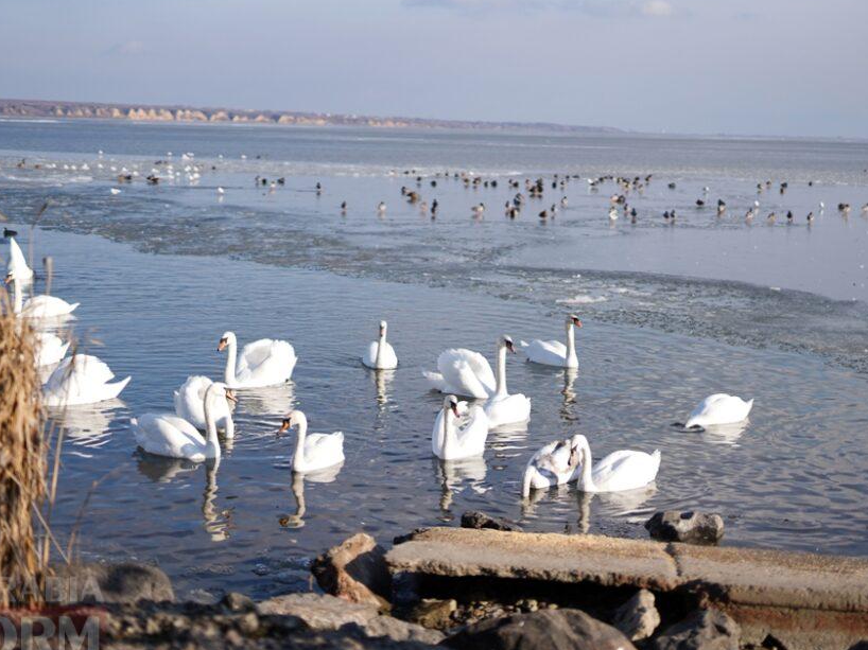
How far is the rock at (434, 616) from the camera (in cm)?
783.6
